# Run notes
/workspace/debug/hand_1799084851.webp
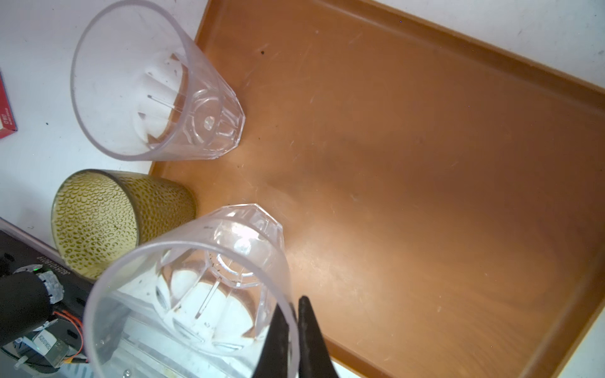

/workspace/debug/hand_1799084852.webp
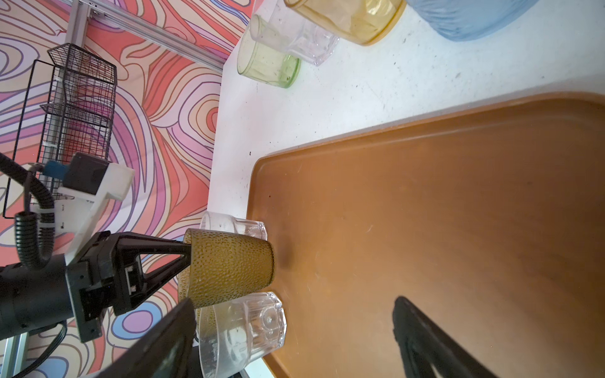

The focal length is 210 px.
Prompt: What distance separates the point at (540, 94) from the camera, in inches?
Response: Estimated at 4.3 inches.

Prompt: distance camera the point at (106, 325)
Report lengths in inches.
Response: About 22.8 inches from the camera.

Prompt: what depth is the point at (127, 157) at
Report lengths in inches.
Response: Depth: 24.5 inches.

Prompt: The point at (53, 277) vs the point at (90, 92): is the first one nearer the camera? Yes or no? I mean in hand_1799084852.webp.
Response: Yes.

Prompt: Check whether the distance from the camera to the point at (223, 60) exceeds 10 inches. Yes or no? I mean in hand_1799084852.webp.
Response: Yes.

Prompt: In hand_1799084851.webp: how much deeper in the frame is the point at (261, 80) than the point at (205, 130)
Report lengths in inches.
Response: 2.2 inches farther.

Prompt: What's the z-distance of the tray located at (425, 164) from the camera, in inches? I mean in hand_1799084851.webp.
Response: 7.0 inches from the camera.

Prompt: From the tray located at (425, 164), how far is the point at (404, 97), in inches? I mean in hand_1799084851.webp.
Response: It comes to 2.2 inches.

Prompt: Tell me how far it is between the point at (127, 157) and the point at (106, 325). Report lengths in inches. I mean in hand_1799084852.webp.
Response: 17.3 inches

